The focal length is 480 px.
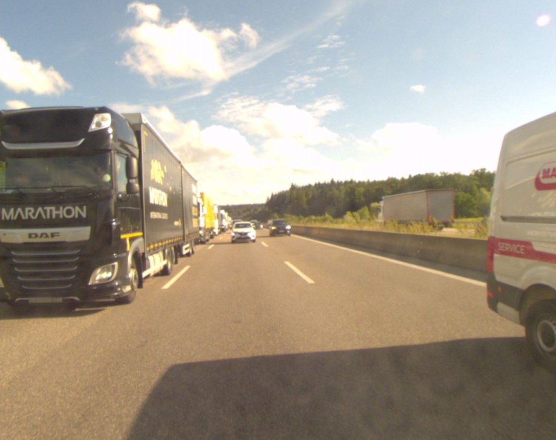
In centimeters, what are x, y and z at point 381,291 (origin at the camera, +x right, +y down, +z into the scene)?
(225, 160, 1092)

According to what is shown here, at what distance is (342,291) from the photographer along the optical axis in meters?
11.0

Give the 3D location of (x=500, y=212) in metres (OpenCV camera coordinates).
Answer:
(2.46, -0.07, 5.61)

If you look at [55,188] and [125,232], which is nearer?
[125,232]

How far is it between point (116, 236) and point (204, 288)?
4.31 metres

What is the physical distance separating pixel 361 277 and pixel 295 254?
890 centimetres

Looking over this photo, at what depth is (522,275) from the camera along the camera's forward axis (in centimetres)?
508

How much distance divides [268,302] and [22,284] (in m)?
4.64

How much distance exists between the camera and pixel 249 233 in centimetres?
3627

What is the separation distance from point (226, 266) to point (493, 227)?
42.5 ft

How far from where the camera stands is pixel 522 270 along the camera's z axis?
201 inches

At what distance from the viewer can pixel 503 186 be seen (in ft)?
18.5

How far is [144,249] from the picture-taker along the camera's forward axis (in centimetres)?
1013

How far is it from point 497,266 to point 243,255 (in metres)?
17.5

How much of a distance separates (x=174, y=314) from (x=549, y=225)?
618 cm

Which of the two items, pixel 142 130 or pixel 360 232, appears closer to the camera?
pixel 142 130

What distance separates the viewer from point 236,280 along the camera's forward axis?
1310 centimetres

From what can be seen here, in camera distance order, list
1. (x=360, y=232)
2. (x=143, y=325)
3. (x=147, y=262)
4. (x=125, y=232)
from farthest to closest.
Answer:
(x=360, y=232) → (x=147, y=262) → (x=125, y=232) → (x=143, y=325)

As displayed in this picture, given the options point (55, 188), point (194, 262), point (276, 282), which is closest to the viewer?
point (55, 188)

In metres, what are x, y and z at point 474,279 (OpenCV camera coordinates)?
(2.35, 0.73, 6.02)

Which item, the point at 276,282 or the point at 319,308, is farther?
the point at 276,282

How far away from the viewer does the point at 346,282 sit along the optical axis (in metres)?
12.4

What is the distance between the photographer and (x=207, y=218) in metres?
37.1
